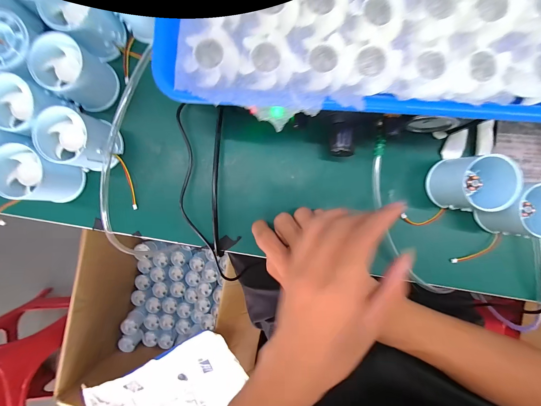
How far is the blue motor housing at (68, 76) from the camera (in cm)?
25.3
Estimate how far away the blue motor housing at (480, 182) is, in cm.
24.4
